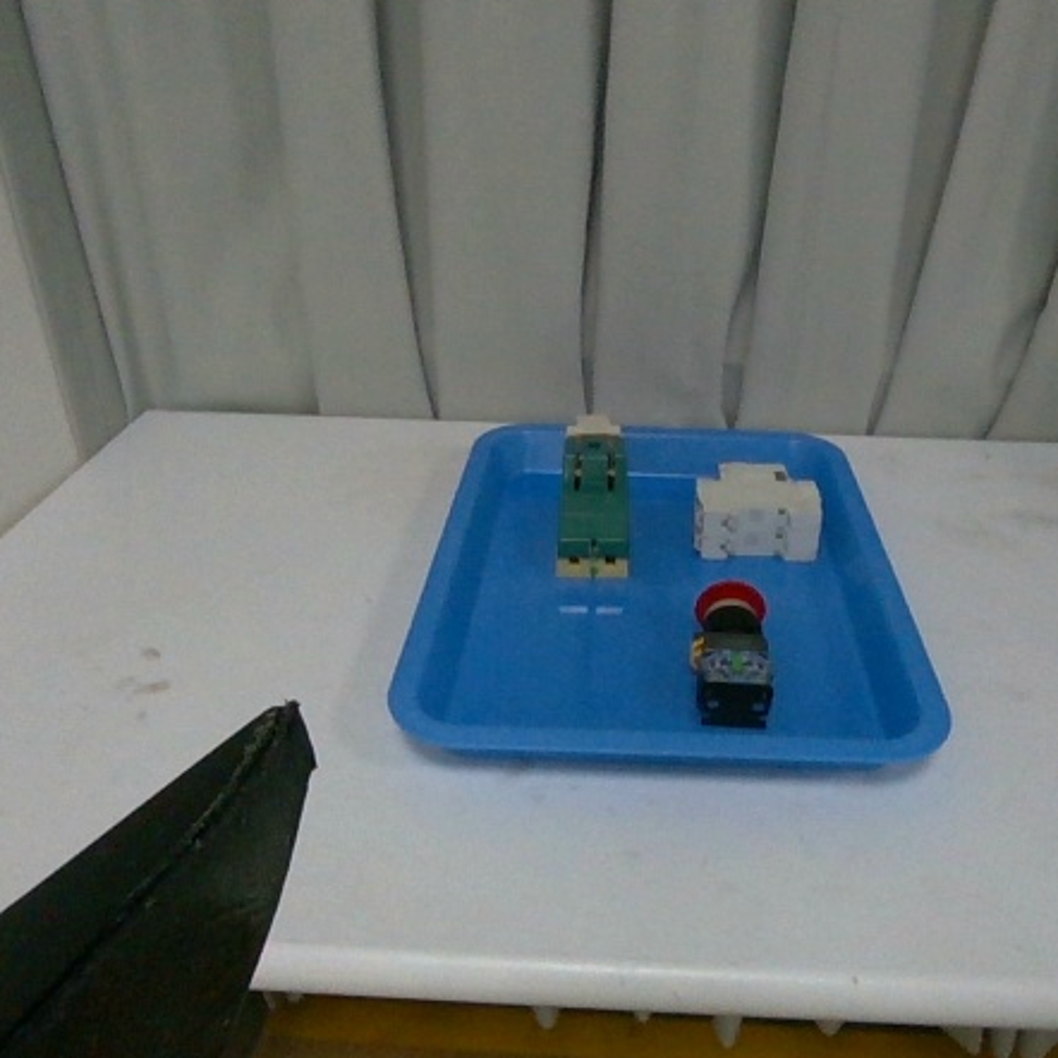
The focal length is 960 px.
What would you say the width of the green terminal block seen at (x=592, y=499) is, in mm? I'd estimate 42 millimetres.
